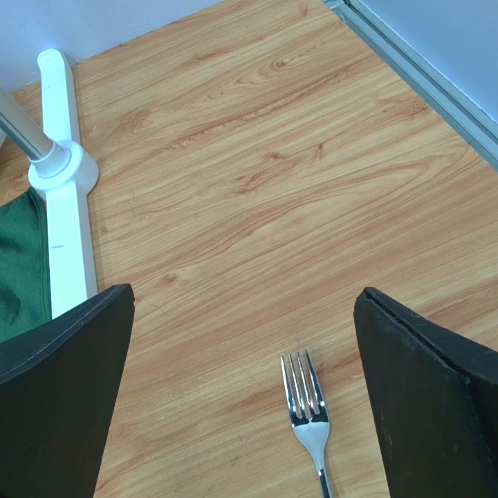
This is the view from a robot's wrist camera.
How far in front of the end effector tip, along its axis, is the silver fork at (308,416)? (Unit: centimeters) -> 1.2 cm
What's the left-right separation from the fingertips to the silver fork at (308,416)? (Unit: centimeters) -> 4.1 cm right
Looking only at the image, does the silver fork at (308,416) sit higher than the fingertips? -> no
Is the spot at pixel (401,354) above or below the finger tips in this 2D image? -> below
